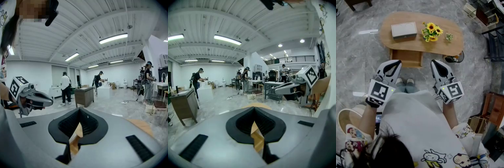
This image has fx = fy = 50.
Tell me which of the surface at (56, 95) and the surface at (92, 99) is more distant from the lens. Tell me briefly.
I'd go with the surface at (56, 95).
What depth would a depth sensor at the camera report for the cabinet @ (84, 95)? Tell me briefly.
1.6 m, roughly.
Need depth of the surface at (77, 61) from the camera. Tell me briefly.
It's about 4.0 m away.
